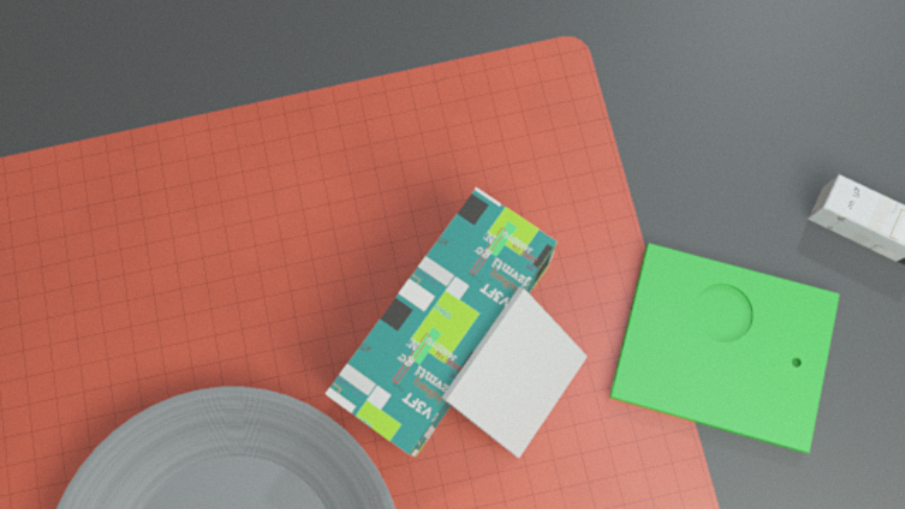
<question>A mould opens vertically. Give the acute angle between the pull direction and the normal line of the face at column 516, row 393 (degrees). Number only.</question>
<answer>52</answer>
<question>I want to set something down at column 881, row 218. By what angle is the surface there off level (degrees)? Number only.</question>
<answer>0</answer>
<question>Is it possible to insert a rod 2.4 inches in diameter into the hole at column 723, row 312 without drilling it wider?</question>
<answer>no</answer>
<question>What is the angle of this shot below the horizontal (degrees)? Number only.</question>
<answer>76</answer>
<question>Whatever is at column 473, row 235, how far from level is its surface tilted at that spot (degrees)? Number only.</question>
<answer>0</answer>
